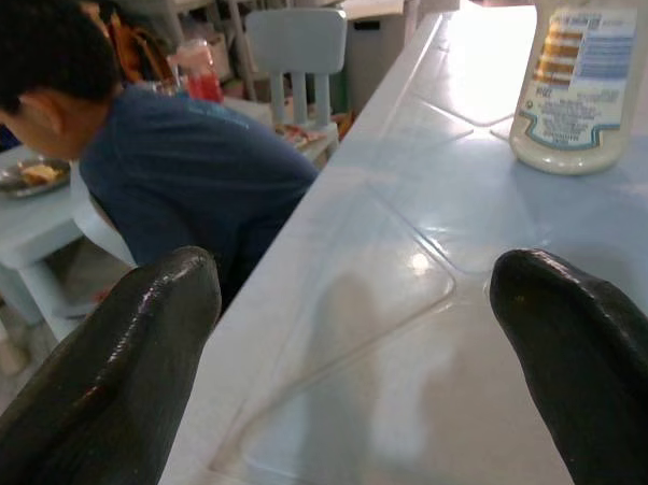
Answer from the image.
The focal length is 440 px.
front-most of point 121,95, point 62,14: Point 62,14.
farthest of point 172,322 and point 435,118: Point 435,118.
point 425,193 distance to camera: 0.25m.
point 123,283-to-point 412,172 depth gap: 0.20m.
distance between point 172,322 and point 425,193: 0.20m.
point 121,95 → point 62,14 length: 0.11m.
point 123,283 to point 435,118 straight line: 0.31m.
